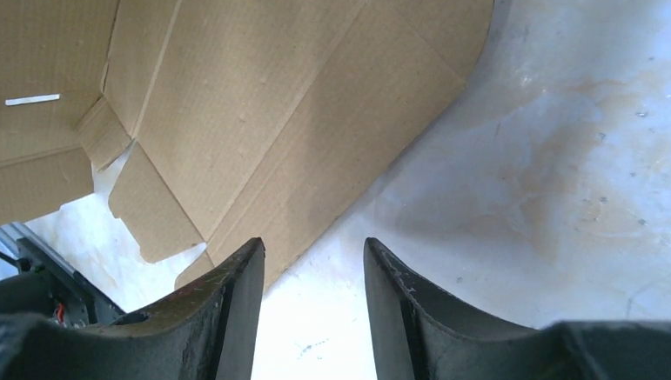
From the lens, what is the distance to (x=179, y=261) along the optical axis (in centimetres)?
26.2

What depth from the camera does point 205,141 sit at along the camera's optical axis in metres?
0.211

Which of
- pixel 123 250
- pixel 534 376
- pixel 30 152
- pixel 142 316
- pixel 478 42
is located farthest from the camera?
pixel 123 250

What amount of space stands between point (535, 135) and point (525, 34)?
0.030 m

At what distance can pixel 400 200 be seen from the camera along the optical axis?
0.490 feet

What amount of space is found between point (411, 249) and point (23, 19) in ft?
0.734

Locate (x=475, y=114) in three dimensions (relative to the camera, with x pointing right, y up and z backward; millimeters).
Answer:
(46, 25, -125)

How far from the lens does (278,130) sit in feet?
0.583

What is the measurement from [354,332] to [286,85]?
0.120 metres

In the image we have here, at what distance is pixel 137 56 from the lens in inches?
9.09

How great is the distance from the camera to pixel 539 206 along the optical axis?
0.398ft

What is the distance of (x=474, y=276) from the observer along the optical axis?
139mm

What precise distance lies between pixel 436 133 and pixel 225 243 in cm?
14.4

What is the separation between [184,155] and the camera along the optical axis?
0.746 ft

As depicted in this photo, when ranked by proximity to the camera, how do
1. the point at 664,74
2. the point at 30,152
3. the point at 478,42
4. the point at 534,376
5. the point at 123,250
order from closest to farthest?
the point at 534,376, the point at 664,74, the point at 478,42, the point at 30,152, the point at 123,250

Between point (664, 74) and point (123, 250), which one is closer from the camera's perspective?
point (664, 74)

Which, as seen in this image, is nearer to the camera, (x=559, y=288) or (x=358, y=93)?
(x=559, y=288)

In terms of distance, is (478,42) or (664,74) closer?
(664,74)

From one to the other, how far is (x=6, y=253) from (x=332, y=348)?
0.548m

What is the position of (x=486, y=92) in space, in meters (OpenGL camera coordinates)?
(0.048, 0.031, -0.122)

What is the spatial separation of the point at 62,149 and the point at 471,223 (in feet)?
0.952

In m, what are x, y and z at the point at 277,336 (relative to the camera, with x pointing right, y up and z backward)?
(-0.034, -0.086, -0.218)

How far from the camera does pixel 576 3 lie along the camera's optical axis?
10.4cm
